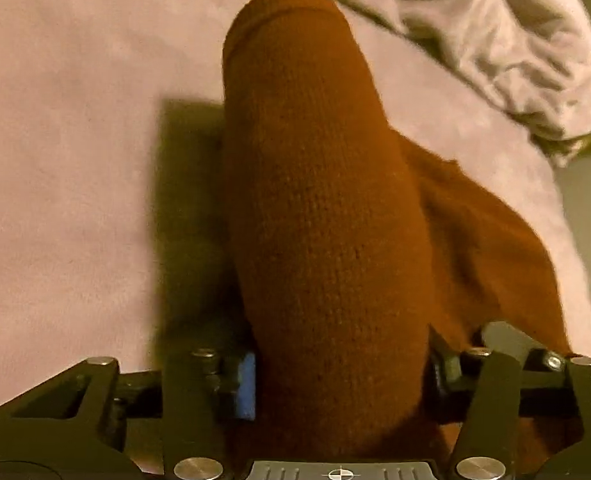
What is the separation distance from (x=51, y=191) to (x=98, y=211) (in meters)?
0.020

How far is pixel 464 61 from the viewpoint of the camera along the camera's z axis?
1.647 ft

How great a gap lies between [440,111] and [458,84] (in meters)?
0.098

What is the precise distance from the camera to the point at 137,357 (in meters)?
0.159

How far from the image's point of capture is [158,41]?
226mm

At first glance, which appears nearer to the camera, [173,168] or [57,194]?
[57,194]

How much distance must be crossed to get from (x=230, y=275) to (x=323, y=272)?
91 mm

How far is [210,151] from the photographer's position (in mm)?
223

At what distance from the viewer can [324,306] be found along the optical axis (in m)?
0.114

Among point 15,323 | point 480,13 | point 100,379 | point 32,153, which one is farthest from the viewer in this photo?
point 480,13

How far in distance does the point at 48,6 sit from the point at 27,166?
0.089 metres

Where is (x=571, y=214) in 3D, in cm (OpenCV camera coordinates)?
(126.4, -10.7, 192.8)

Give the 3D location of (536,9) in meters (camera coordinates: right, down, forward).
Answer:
(0.335, -0.323, 0.550)

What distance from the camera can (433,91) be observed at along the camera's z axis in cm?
44.3

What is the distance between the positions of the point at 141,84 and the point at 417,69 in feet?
1.054

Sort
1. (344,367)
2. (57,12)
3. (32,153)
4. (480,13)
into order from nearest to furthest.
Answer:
(344,367), (32,153), (57,12), (480,13)

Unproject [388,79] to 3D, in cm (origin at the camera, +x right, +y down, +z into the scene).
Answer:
(7.9, -13.9, 39.1)

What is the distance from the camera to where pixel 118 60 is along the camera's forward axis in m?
0.204

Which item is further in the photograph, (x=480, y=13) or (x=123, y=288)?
(x=480, y=13)

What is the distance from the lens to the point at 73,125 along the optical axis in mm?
177

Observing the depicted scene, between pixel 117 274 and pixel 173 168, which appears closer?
pixel 117 274

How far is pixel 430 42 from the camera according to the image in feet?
1.586

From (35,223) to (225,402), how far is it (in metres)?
0.104
